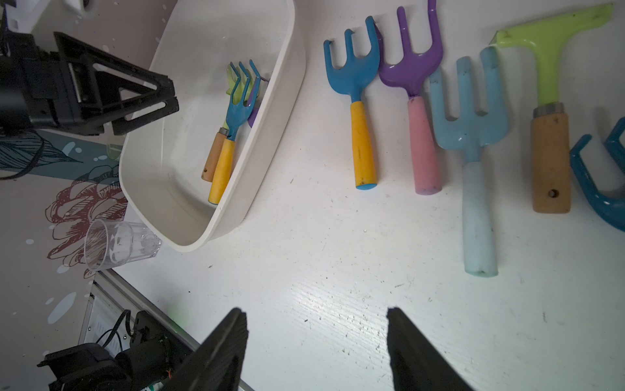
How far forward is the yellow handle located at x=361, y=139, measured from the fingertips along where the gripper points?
20.1 centimeters more.
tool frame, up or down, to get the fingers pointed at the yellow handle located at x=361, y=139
Go up.
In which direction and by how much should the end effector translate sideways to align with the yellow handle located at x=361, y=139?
Estimate: 5.8 centimeters right.
